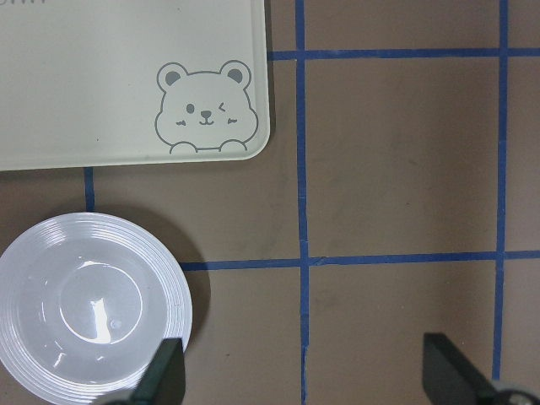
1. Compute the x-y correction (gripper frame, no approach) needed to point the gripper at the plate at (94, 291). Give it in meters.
To center the plate at (94, 291) on the tool axis, the gripper moves 0.217 meters to the left and 0.077 meters down.
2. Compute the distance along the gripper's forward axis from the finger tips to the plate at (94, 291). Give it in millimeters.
Roughly 285 millimeters ahead of the tips.
